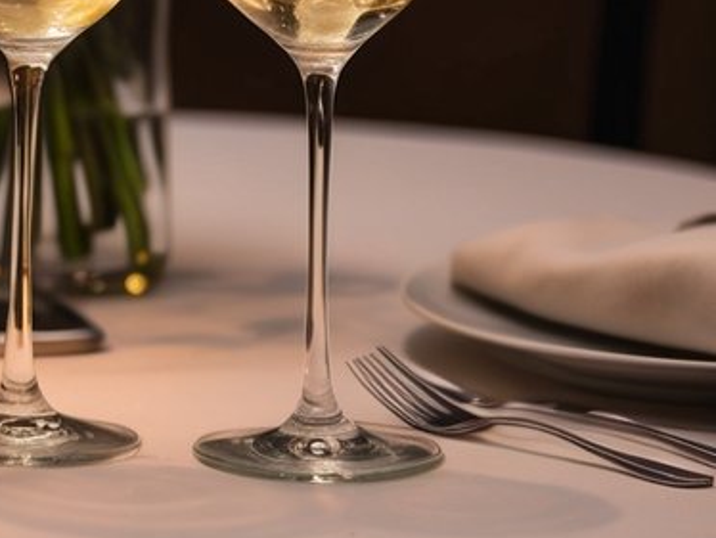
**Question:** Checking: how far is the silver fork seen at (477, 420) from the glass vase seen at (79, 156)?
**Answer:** Around 0.23 m

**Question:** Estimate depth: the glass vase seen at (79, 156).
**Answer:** Around 1.52 m

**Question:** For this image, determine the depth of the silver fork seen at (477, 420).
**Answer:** Around 1.32 m

